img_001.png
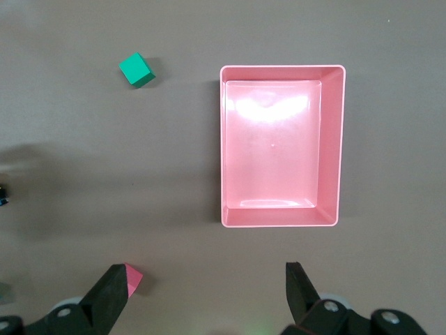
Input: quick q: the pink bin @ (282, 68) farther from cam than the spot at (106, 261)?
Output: Nope
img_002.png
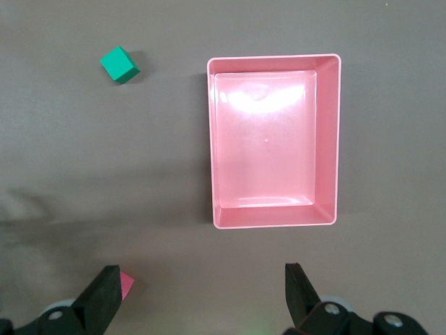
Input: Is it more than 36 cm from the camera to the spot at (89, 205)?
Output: Yep
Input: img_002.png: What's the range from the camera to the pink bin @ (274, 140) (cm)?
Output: 61.9 cm
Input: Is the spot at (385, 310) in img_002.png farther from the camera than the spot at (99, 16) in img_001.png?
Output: Yep
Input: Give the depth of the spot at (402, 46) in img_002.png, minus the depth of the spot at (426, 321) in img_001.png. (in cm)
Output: -11.6 cm
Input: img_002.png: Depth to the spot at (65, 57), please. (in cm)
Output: 58.6 cm
